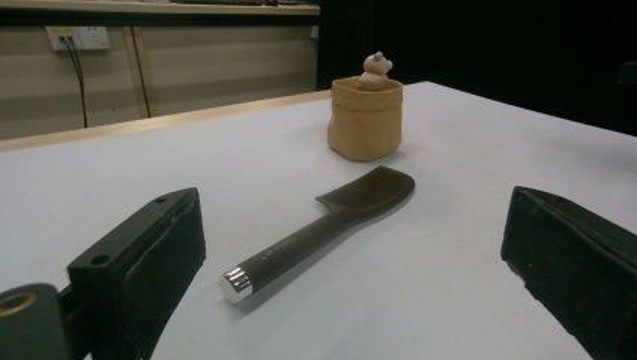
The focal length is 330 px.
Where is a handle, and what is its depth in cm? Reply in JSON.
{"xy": [256, 273], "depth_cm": 18.4}
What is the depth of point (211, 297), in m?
0.193
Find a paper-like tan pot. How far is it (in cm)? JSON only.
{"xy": [365, 122], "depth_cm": 33.0}
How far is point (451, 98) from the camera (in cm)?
60.6
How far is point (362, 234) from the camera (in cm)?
25.2
